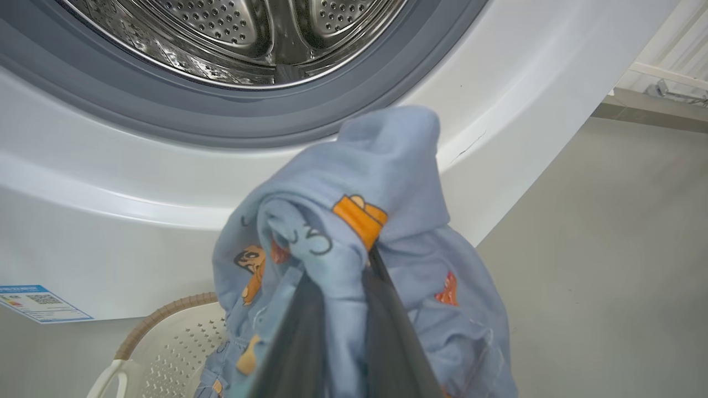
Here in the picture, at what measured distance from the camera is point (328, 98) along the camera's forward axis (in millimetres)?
196

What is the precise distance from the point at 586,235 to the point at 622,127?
88.8 centimetres

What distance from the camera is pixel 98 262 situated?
23.9 centimetres

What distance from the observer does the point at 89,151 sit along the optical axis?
17.4cm

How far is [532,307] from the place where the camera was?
1.579 feet

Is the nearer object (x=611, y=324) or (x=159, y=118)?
(x=159, y=118)

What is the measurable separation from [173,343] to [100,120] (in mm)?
238

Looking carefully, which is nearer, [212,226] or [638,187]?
[212,226]

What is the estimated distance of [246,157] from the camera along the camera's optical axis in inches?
8.13

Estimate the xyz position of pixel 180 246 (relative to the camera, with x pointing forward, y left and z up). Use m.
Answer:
(0.243, 0.156, -0.047)

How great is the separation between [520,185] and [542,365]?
1.097 feet

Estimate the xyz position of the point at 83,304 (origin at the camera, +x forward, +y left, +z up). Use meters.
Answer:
(0.292, 0.306, -0.125)

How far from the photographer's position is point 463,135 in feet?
0.725

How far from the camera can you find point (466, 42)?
17.0 centimetres

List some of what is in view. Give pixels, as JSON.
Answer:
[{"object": "blue label", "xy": [38, 301]}]

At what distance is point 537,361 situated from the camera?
0.415 m

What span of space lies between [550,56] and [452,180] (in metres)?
0.117

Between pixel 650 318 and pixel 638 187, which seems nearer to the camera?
pixel 650 318
